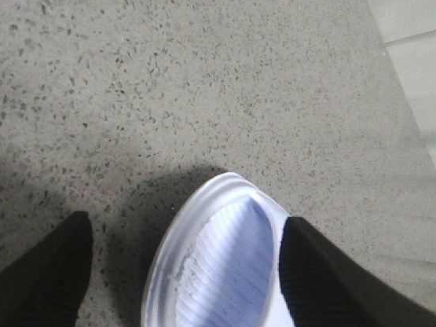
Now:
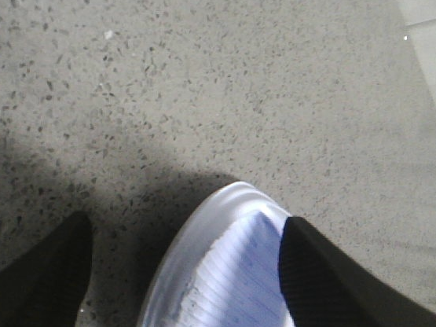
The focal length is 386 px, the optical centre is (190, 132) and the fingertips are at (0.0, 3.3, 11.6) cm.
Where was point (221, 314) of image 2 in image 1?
[217, 290]
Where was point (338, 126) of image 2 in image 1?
[321, 131]
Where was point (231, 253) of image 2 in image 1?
[224, 234]
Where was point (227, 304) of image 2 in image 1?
[222, 281]
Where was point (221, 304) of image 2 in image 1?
[217, 281]
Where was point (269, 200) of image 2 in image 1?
[258, 189]
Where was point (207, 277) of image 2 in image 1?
[205, 252]
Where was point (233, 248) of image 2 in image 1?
[227, 230]
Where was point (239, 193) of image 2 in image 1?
[230, 181]
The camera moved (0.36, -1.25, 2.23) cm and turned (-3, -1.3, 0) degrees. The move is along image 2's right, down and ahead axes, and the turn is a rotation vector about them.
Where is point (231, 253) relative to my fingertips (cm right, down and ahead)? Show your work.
Match in image 1: (224, 234)
Lens distortion: small
With the camera's turn undone = (224, 234) rotated by (3, 1.3, 0) degrees = (232, 213)
Disparity in y = 213 - 253 = -40 px
Pixels from centre = 213 - 132 = 81 px
Depth = (focal length * move down - pixels from centre * move ahead) / disparity = (386 * (-1.25) - 81 * 2.23) / (-40) = (-482.5 - 180.63) / (-40) = -663.13 / (-40) = 16.6 cm
Right of the camera = (x - centre x) * depth / focal length = (231 - 190) * 16.6 / 386 = 1.8 cm
Down from the camera = (y - centre y) * depth / focal length = (253 - 132) * 16.6 / 386 = 5.2 cm
Offset = (right, down, depth) - fingertips = (1.8, 5.2, 16.6) - (0.0, 3.3, 11.6) = (1.8, 1.9, 5.0) cm
Would closing now pinch that exact spot? no
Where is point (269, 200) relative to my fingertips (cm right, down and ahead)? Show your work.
Match in image 1: (258, 189)
Lens distortion: small
With the camera's turn undone = (258, 189) rotated by (3, 1.3, 0) degrees = (267, 169)
Disparity in y = 169 - 200 = -31 px
Pixels from centre = 169 - 132 = 37 px
Depth = (focal length * move down - pixels from centre * move ahead) / disparity = (386 * (-1.25) - 37 * 2.23) / (-31) = (-482.5 - 82.51) / (-31) = -565.01 / (-31) = 18.2 cm
Right of the camera = (x - centre x) * depth / focal length = (269 - 190) * 18.2 / 386 = 3.7 cm
Down from the camera = (y - centre y) * depth / focal length = (200 - 132) * 18.2 / 386 = 3.2 cm
Offset = (right, down, depth) - fingertips = (3.7, 3.2, 18.2) - (0.0, 3.3, 11.6) = (3.7, -0.1, 6.6) cm
Would closing now pinch that exact spot? no
